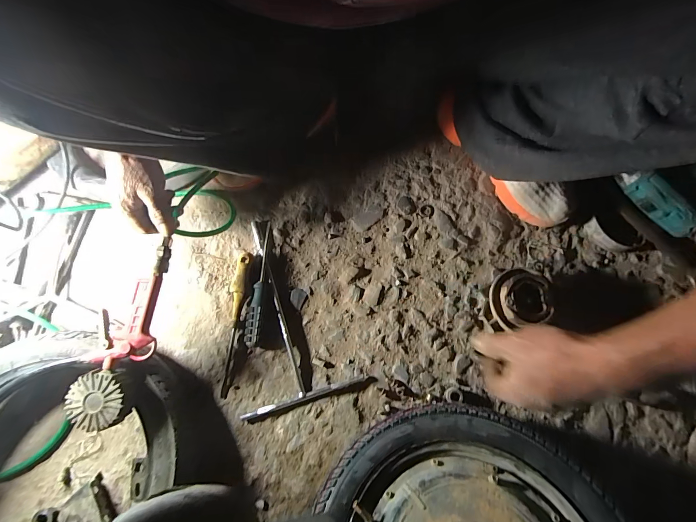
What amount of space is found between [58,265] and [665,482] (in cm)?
98.2

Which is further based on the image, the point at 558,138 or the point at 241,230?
the point at 241,230

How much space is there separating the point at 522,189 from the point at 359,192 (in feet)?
0.847

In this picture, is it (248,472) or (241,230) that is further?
(241,230)

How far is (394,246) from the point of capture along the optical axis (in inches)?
21.60

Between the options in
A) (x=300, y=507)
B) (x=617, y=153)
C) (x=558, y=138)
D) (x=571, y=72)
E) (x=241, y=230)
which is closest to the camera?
(x=571, y=72)

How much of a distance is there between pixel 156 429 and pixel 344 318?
0.964 ft

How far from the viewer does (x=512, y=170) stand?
0.453m

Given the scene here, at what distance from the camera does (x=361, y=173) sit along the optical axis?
1.881 feet

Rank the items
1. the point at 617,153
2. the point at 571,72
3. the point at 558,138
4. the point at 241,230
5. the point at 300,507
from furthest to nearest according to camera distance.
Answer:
the point at 241,230, the point at 300,507, the point at 558,138, the point at 617,153, the point at 571,72

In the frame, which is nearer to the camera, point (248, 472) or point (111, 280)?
point (248, 472)

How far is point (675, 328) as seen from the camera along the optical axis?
0.217 m

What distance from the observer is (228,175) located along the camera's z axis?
0.535 metres

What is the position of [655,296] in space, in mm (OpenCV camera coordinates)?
(497, 58, 535)

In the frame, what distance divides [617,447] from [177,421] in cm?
63.4

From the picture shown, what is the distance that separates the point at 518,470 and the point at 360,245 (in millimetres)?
366

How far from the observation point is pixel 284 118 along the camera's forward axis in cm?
57.8

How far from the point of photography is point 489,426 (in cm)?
42.9

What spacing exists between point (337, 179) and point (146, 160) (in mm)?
280

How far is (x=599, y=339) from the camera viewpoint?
25.6cm

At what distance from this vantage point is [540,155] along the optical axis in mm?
406

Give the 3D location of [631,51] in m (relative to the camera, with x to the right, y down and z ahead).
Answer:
(0.227, -0.168, 0.266)

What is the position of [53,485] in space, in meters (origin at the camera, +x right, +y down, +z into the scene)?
(-0.421, 0.321, 0.474)
